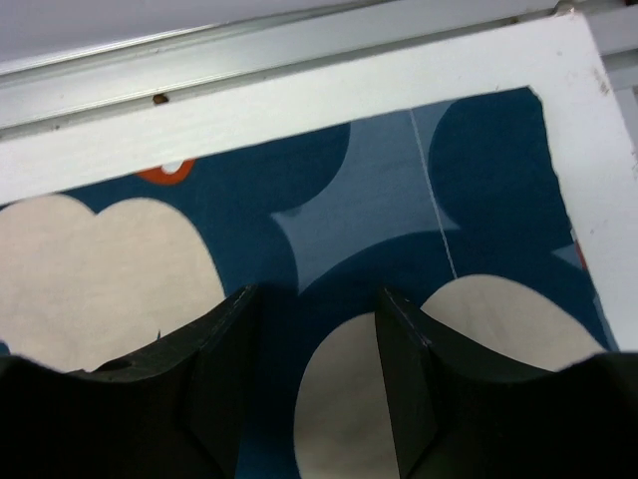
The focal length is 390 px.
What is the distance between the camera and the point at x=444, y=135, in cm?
Relative to the camera, the point at x=444, y=135 sits at a depth of 16 centimeters.
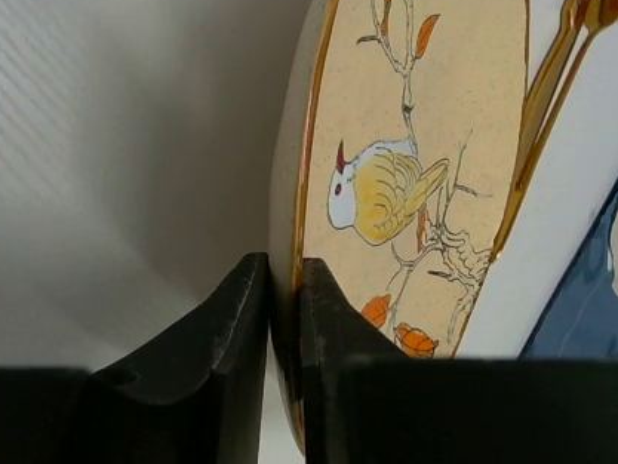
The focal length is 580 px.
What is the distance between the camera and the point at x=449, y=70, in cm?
Relative to the camera, the point at x=449, y=70 sits at a depth of 21 centimeters.
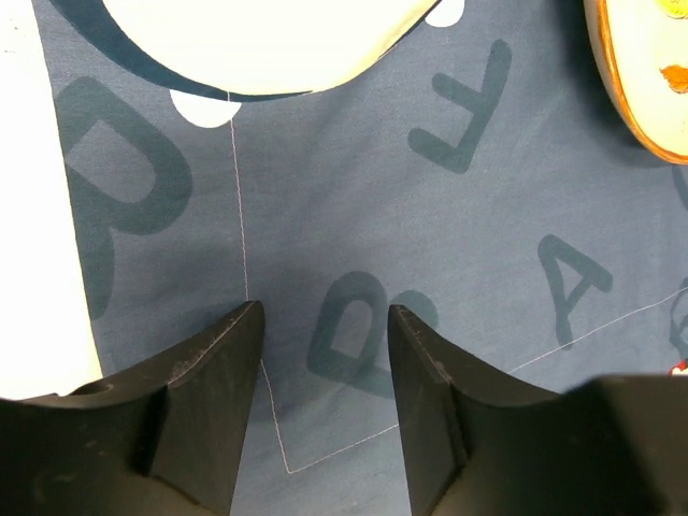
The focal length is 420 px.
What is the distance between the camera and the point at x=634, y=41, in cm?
Relative to the camera, the point at x=634, y=41 sits at a depth of 19 centimeters.
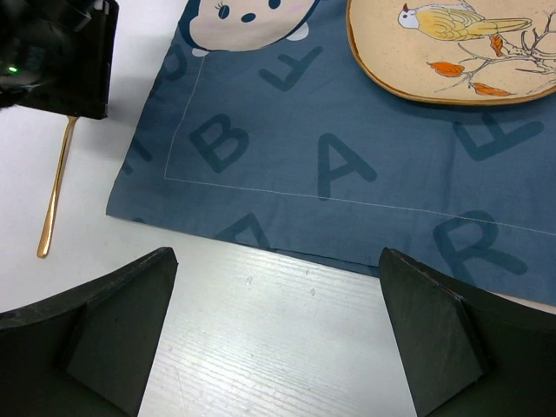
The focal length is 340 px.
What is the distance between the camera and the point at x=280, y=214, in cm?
Relative to the camera, the point at x=280, y=214 sits at a depth of 29 centimeters.
